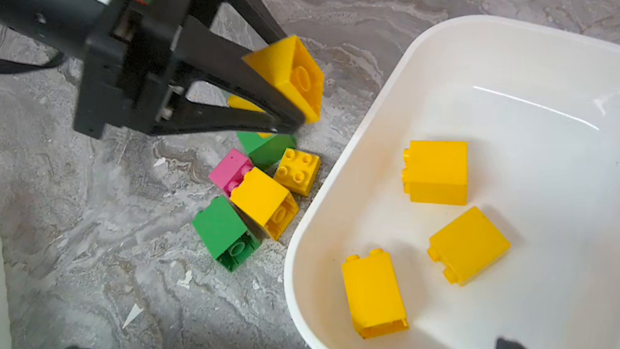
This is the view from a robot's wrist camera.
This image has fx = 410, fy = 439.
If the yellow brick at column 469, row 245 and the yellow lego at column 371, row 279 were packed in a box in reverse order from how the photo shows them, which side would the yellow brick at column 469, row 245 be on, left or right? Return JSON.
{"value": "left"}
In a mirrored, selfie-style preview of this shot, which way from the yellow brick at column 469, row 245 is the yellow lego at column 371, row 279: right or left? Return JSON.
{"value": "right"}
